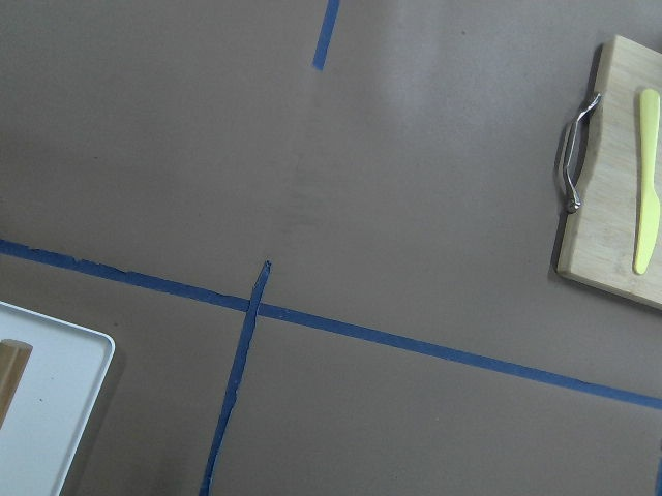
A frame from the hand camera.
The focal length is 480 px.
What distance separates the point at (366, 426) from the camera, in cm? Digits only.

38.5

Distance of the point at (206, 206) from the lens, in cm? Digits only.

37.5

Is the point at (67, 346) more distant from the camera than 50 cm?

No

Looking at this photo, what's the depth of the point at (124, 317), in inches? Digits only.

14.0

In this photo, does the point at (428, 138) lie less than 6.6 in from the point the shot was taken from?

No

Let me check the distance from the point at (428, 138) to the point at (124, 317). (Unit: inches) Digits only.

11.3

